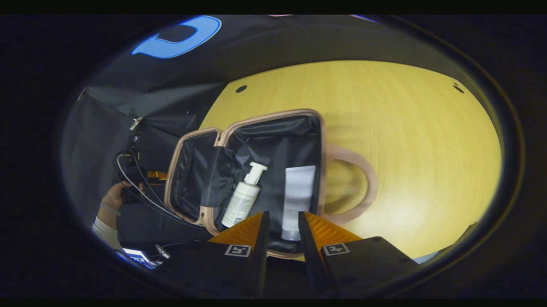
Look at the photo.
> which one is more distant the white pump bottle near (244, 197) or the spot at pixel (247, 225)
the white pump bottle near (244, 197)
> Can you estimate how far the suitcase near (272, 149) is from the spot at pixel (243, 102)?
0.278 metres
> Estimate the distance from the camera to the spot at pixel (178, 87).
0.450 metres
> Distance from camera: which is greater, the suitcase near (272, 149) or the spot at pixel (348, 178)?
the suitcase near (272, 149)
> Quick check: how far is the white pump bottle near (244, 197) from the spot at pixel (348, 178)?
0.214 metres
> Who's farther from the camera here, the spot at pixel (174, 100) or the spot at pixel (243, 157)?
the spot at pixel (174, 100)
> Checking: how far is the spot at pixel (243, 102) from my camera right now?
0.471 metres
